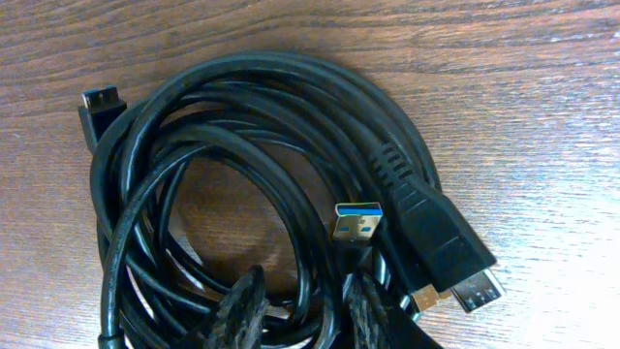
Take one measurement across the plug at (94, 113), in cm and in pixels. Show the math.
Physical span ≈ 1.9 cm
Edges: (83, 129), (115, 86)
Span in pixels = √((115 - 83)² + (129 - 86)²) = 54 px
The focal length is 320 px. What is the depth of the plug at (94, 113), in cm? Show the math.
Depth = focal length · physical span / span in pixels = 320 · 1.9 / 54 = 11.3 cm
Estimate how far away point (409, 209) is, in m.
0.078
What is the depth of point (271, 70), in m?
0.091
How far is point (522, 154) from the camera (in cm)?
9.5
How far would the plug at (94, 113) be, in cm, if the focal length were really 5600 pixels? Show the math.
Depth = focal length · physical span / span in pixels = 5600 · 1.9 / 54 = 197.0 cm
